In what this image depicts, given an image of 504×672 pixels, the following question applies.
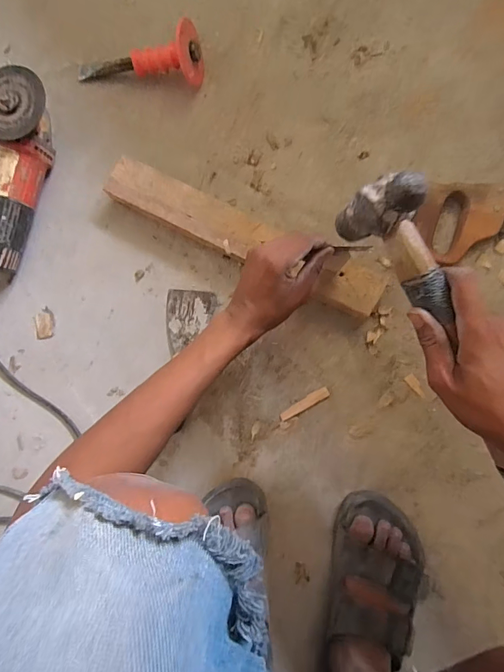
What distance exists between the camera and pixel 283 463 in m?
0.537

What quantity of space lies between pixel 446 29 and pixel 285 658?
882mm

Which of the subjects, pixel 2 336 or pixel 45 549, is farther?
pixel 2 336

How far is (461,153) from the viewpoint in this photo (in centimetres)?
54.3

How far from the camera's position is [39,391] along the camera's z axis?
22.88 inches

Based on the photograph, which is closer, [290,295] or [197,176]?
[290,295]

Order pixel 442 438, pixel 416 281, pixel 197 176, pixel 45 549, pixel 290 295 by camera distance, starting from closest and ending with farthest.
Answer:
pixel 45 549 → pixel 416 281 → pixel 290 295 → pixel 442 438 → pixel 197 176

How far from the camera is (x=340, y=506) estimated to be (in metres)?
0.514

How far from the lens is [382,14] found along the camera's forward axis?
1.862 ft

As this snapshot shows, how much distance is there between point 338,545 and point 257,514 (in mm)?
110

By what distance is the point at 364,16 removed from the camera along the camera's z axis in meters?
0.570

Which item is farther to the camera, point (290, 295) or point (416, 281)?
point (290, 295)

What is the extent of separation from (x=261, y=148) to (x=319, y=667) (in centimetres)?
69.6

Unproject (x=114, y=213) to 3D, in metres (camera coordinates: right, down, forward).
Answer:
(-0.206, -0.183, 0.586)

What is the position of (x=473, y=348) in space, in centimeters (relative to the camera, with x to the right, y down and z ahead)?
(16.1, 0.9, 28.5)

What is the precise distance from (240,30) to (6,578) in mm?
708

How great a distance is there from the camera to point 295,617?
1.682ft

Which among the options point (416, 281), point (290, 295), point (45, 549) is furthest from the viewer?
point (290, 295)

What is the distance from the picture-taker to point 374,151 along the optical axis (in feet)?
1.824

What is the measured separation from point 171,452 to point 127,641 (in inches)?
17.24

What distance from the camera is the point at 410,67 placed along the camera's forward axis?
0.558m

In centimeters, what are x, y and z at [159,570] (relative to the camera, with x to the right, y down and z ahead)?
(-3.4, 8.8, 14.7)

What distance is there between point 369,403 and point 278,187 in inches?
13.01
